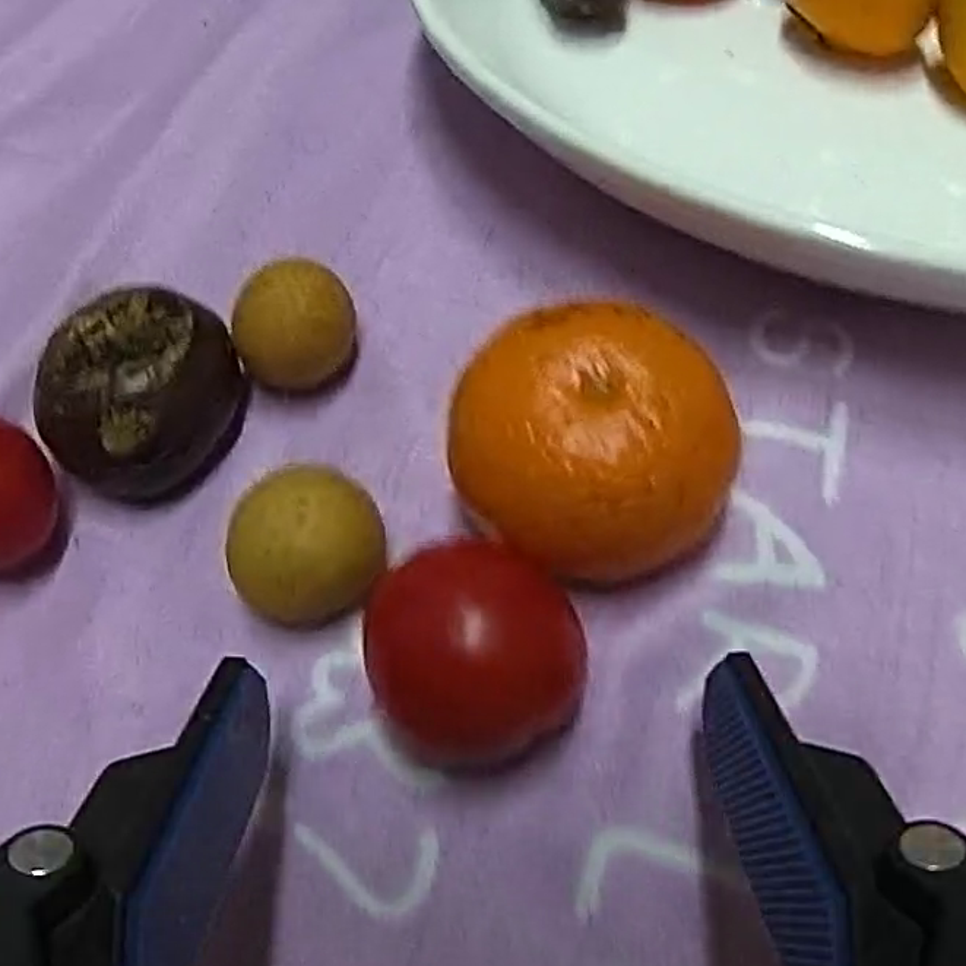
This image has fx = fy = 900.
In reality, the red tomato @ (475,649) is 3 centimeters wide.
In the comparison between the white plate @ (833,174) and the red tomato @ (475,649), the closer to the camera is the red tomato.
